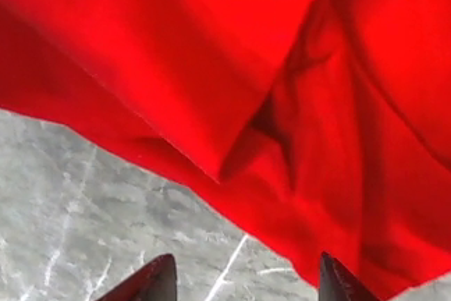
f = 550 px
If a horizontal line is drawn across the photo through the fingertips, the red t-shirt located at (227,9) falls above it.
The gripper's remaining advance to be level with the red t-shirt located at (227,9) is 4.8 cm.
